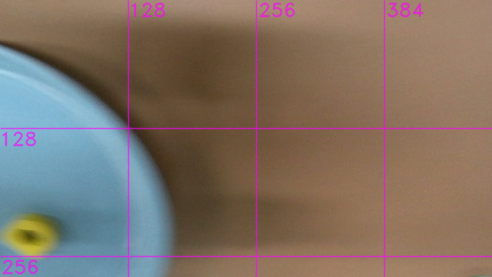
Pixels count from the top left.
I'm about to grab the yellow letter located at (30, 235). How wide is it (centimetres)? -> 2.8 cm
